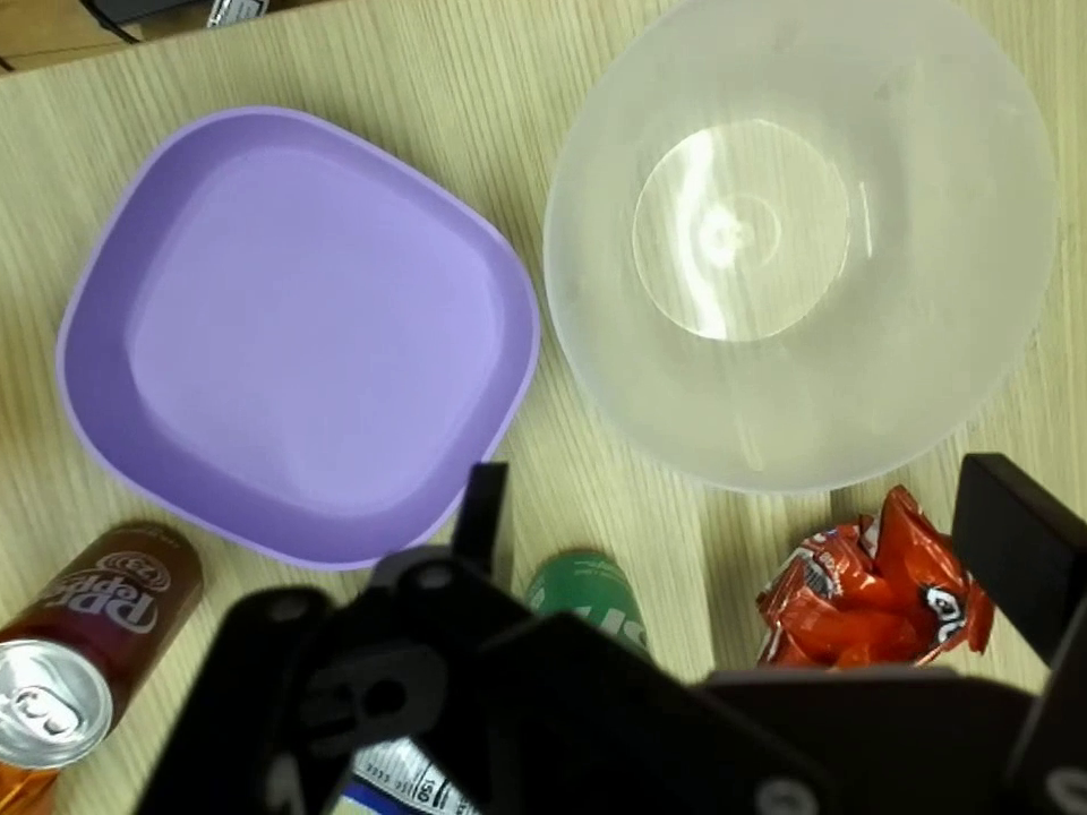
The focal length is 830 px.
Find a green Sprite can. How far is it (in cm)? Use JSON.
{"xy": [584, 590], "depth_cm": 38.0}
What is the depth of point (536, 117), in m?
0.369
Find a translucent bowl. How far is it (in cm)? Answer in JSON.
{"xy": [944, 239], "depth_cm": 38.0}
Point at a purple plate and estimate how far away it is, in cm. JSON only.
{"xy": [311, 328], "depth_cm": 38.1}
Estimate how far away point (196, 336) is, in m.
0.377
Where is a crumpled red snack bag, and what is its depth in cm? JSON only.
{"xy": [866, 590], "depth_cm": 40.5}
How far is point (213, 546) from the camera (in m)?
0.401
